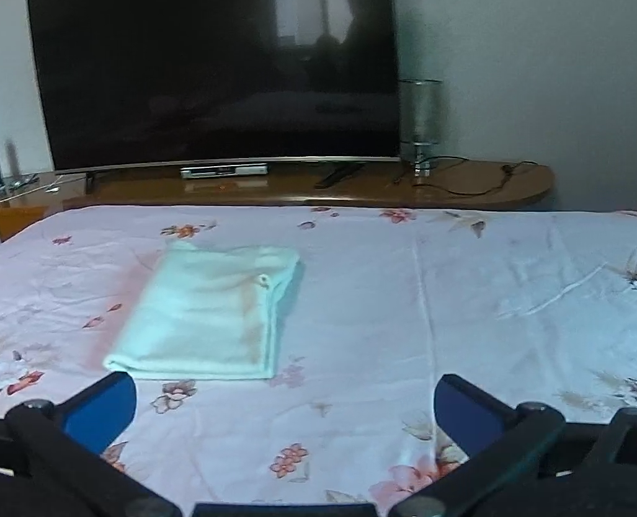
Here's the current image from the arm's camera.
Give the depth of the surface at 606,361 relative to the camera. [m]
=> 0.456 meters.
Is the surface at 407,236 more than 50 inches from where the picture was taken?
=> No.
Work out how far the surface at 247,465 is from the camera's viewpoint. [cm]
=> 36.2 centimeters.
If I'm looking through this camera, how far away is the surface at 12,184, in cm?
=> 166.9 centimeters.
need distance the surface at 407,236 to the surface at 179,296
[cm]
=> 40.1 centimeters.
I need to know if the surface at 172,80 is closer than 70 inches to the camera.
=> Yes.
